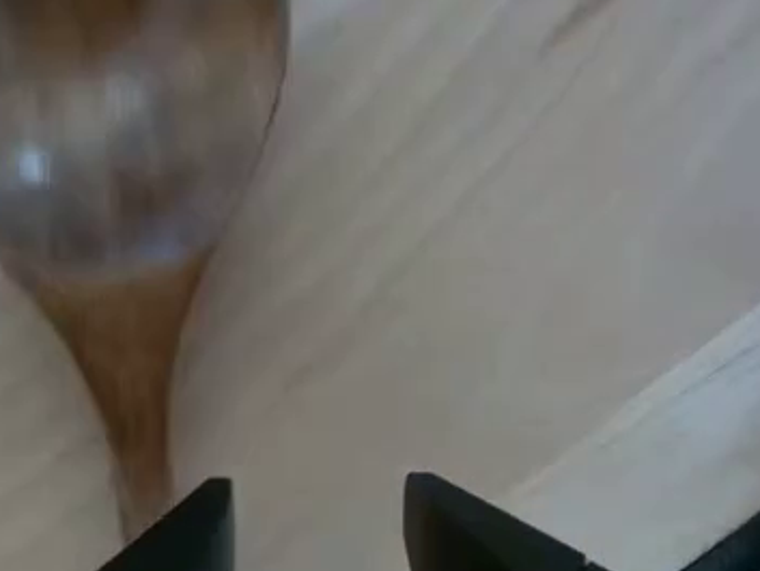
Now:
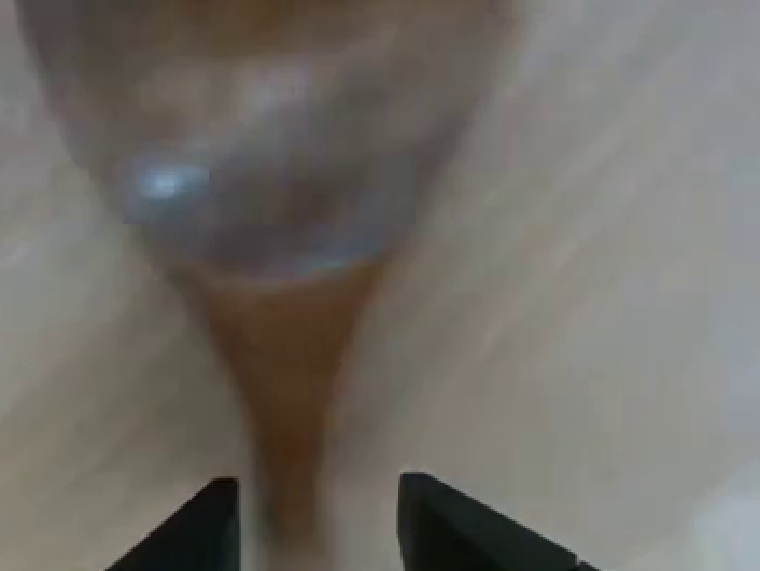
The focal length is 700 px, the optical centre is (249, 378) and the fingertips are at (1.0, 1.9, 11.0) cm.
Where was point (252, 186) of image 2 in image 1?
[83, 194]
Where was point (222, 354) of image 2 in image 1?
[63, 343]
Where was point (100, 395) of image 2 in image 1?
out of view
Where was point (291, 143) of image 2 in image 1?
[115, 156]
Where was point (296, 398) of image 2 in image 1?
[134, 382]
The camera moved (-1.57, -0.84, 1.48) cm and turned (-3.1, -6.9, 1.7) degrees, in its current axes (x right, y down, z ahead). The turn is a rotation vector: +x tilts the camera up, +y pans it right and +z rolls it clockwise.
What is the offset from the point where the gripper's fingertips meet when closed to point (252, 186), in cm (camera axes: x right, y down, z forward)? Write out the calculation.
Match in image 1: (83, 194)
Lens distortion: small
Without the rotation = (83, 194) rotated by (3.1, 6.9, -1.7) degrees = (162, 161)
Parallax in x = 162 - 252 = -90 px
Pixels from centre = 162 - 249 = -87 px
Depth = (focal length * move right - pixels from centre * move ahead) / parallax = (700 * (-1.57) - (-87) * 1.48) / (-90) = (-1099 - (-128.76)) / (-90) = -970.24 / (-90) = 10.8 cm
Right of the camera = (x - centre x) * depth / focal length = (252 - 249) * 10.8 / 700 = 0.0 cm
Down from the camera = (y - centre y) * depth / focal length = (186 - 378) * 10.8 / 700 = -3.0 cm
From the fingertips = (right, down, depth) - fingertips = (0.0, -3.0, 10.8) - (1.0, 1.9, 11.0) = (-1.0, -4.9, -0.2) cm
Between the fingers? no
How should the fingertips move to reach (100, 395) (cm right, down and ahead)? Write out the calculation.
Match in image 1: out of view, so can't triangulate
Estimated depth ≈ 11.2 cm
Right of the camera = (x - centre x) * depth / focal length = (100 - 249) * 11.2 / 700 = -2.4 cm
Down from the camera = (y - centre y) * depth / focal length = (395 - 378) * 11.2 / 700 = 0.3 cm
From the fingertips = (right, down, depth) - fingertips = (-2.4, 0.3, 11.2) - (1.0, 1.9, 11.0) = (-3.4, -1.6, 0.2) cm
Between the fingers? maybe
